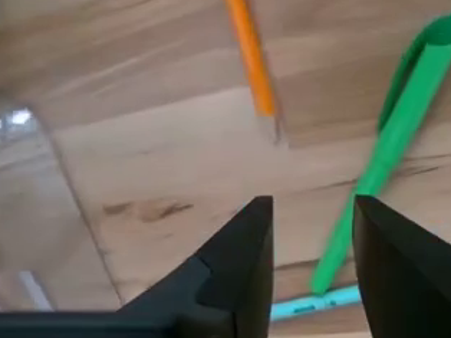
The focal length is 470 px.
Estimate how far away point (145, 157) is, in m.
0.228
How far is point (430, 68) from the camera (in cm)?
17.3
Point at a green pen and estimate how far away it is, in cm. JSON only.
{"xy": [430, 55], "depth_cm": 17.1}
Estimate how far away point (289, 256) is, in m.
0.231
